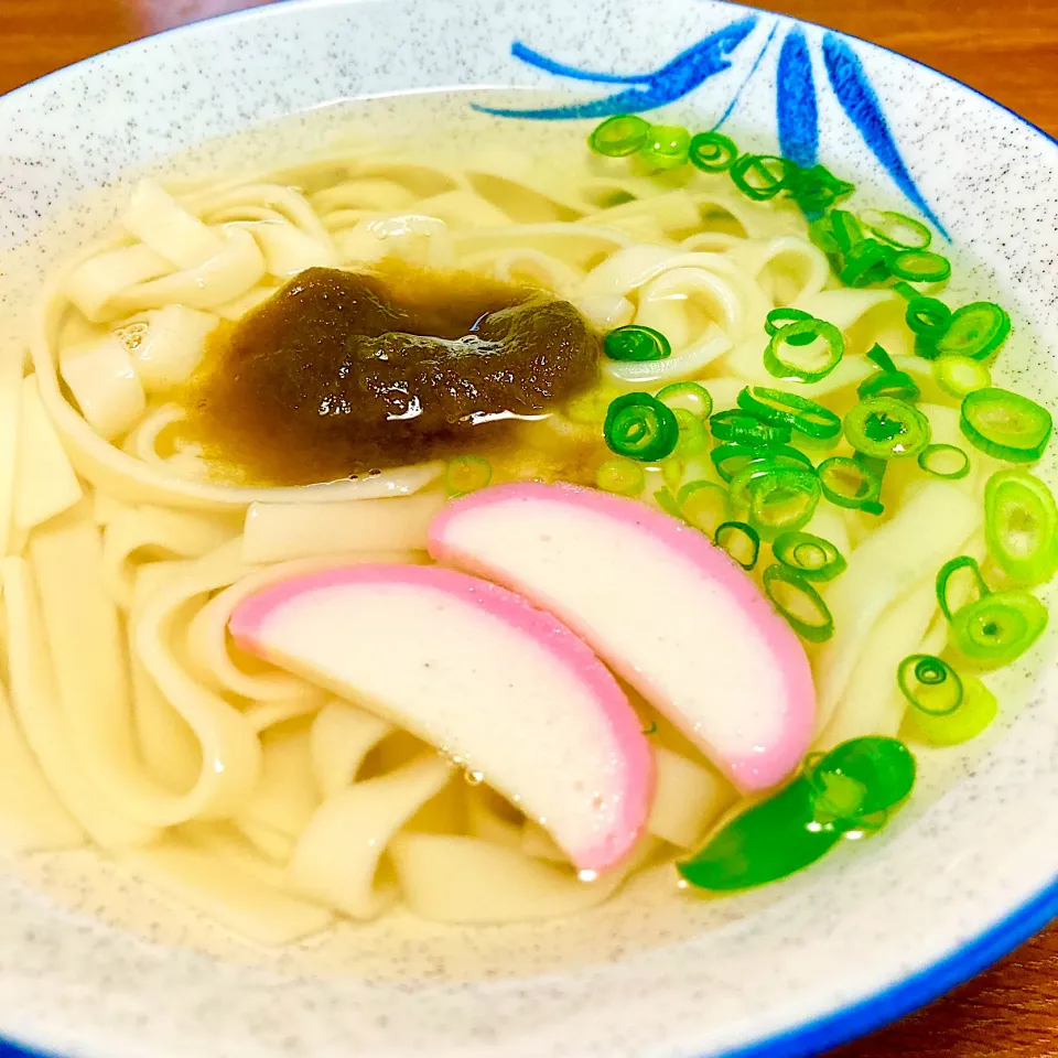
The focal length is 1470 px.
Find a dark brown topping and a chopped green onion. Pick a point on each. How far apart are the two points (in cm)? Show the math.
Dark brown topping: at (382, 374), depth: about 21.1 cm
Chopped green onion: at (790, 411), depth: about 20.6 cm
Difference in the image plane: about 5.8 cm
Depth difference = 21.1 - 20.6 = 0.5 cm
Straight-line distance = sqrt(difference in the image plane^2 + depth difference^2) = sqrt(5.8^2 + 0.5^2) = 5.8 cm
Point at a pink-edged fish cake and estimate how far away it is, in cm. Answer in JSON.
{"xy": [473, 690], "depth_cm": 18.0}
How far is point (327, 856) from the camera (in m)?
0.18
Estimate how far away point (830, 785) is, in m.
0.17
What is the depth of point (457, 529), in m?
0.20
